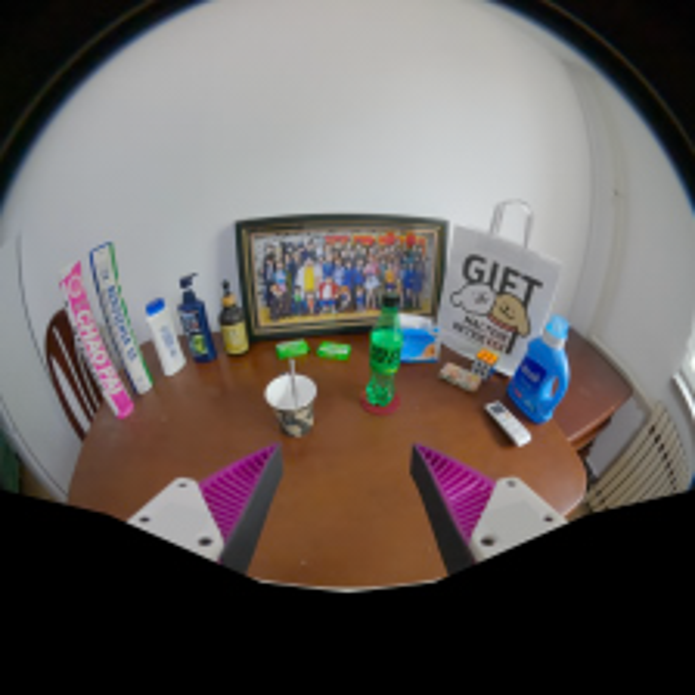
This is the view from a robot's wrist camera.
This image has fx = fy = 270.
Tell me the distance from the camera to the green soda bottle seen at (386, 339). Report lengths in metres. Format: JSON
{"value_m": 0.485}
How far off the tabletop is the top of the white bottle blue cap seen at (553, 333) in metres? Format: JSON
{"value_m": 0.234}
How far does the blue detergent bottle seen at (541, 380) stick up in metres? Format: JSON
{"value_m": 0.225}
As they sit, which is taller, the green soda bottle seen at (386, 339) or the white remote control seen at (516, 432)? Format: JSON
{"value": "green soda bottle"}
